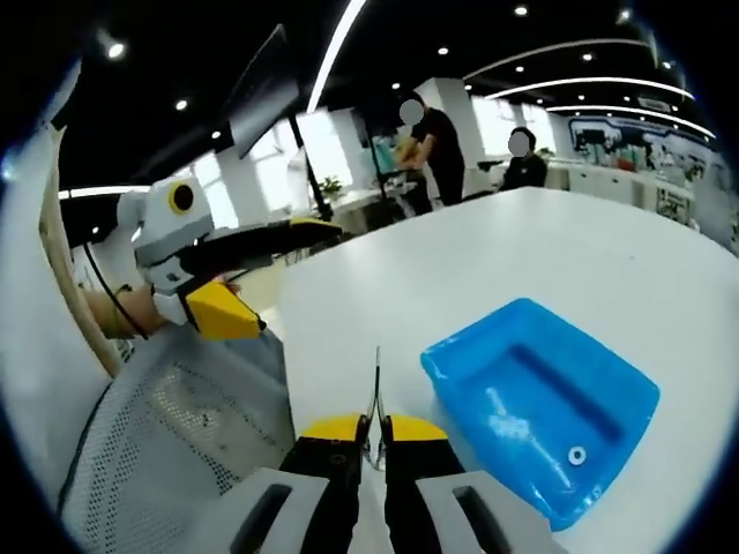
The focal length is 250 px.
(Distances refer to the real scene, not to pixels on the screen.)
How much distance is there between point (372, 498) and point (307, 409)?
0.397ft

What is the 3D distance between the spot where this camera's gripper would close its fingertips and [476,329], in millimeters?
113

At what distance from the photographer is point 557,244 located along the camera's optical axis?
380mm

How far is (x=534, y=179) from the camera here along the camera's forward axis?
1.374 m

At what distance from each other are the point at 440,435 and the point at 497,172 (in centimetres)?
326.9

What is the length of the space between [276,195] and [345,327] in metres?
3.917

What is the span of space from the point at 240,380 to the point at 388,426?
0.657 ft

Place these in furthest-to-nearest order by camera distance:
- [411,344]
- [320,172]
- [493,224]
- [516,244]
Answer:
[320,172] > [493,224] > [516,244] > [411,344]

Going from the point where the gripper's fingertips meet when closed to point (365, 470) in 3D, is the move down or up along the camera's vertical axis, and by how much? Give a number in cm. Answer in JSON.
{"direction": "down", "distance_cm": 7.8}

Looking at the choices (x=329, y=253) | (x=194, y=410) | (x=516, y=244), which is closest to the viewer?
(x=194, y=410)

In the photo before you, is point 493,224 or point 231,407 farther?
point 493,224

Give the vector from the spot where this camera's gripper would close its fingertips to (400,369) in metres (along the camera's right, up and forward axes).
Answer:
(0.024, -0.017, 0.122)

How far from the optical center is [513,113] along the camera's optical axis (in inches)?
138.52

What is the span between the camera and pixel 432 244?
21.33 inches

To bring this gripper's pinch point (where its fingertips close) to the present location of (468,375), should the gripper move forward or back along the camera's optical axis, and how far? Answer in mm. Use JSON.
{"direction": "forward", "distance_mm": 79}

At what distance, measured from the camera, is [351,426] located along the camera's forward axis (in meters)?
0.085

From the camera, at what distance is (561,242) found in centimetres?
37.8

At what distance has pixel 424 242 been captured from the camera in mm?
564

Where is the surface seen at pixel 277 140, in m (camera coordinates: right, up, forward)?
(-1.562, 2.537, 3.189)

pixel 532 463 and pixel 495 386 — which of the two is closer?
pixel 532 463

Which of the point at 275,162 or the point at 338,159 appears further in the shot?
the point at 338,159

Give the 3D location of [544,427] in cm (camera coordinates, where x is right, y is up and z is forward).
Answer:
(13.3, -10.3, 13.4)

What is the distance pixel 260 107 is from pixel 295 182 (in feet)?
1.149

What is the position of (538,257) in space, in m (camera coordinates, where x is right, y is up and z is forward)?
(0.294, 0.066, 0.358)

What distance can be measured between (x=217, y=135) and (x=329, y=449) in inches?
174.52

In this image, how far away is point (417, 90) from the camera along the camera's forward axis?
283.9cm

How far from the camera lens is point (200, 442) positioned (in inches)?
5.66
